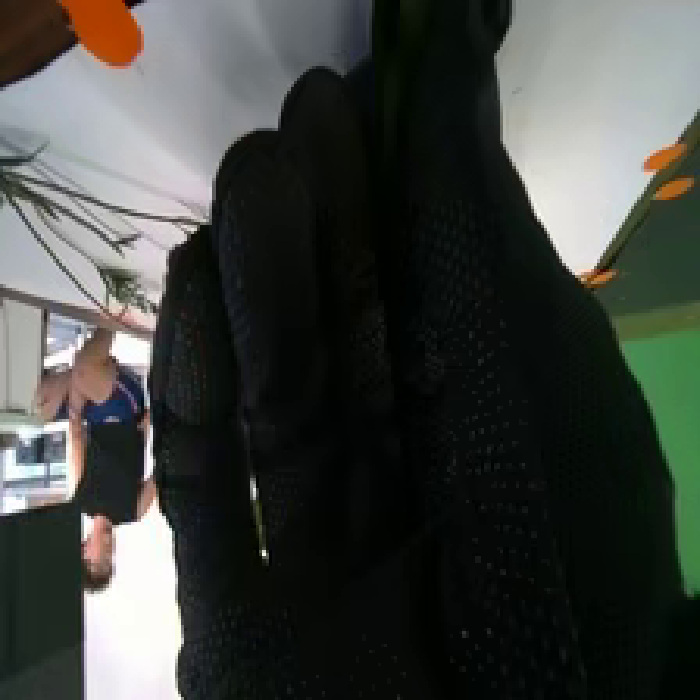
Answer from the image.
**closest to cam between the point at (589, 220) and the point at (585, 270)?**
the point at (589, 220)

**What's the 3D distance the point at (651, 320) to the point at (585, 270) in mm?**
approximately 178 millimetres

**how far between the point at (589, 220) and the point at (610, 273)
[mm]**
approximately 78 millimetres

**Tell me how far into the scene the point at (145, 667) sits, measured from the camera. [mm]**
approximately 2723 millimetres

